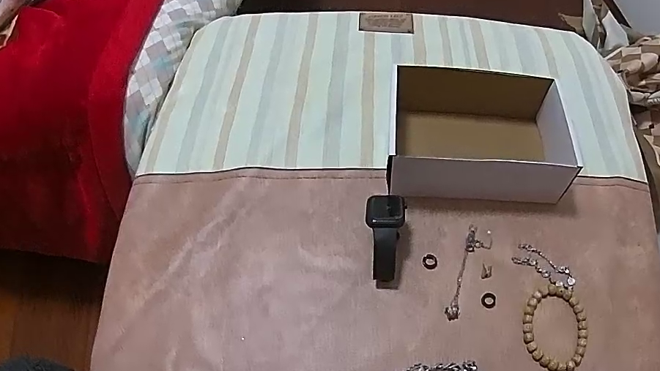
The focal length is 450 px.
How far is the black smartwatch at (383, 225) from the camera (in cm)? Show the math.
Actual size ~ 7.9 cm
Opposite edges: (380, 282), (386, 194)
Size in pixels = sqrt((386 - 380)**2 + (282 - 194)**2) = 88 px
Depth = focal length * actual size / size in pixels = 450 * 7.9 / 88 = 40.4 cm
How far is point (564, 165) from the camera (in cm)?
38.9
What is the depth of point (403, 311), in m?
0.40
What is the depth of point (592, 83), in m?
0.53
